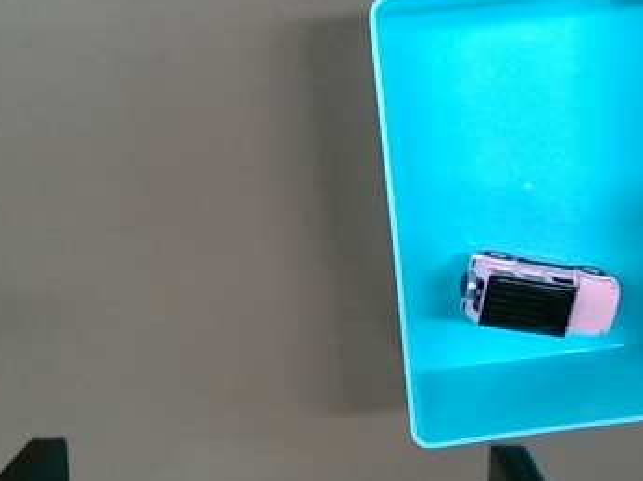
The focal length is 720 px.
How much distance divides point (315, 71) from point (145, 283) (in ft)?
0.731

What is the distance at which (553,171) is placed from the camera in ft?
1.886

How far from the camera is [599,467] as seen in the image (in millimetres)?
649

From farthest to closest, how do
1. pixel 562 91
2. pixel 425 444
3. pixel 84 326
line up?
pixel 84 326, pixel 562 91, pixel 425 444

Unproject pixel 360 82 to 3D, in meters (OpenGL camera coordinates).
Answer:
(0.031, 0.124, -0.555)

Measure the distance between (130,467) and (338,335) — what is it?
8.58 inches

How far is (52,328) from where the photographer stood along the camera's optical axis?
0.604 m

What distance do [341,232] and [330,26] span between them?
16.4cm

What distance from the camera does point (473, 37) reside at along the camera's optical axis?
546 mm

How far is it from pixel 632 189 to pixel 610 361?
147 millimetres

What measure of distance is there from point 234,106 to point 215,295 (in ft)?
0.514

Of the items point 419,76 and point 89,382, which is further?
point 89,382

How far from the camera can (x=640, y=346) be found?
0.605m

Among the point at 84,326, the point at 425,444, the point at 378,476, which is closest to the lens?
the point at 425,444

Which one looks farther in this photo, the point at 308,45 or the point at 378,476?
the point at 378,476

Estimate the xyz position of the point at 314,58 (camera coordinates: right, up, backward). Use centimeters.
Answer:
(-0.6, 14.2, -54.9)

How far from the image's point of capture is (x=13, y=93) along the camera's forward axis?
0.552 meters

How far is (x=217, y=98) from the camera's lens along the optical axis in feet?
1.825

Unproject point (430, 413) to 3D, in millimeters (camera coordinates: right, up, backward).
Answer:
(83, -131, -553)

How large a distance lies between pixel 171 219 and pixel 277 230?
8.6 cm

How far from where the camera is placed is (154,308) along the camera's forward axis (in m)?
0.601

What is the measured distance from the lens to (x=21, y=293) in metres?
0.596

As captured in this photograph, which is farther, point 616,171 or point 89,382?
point 89,382
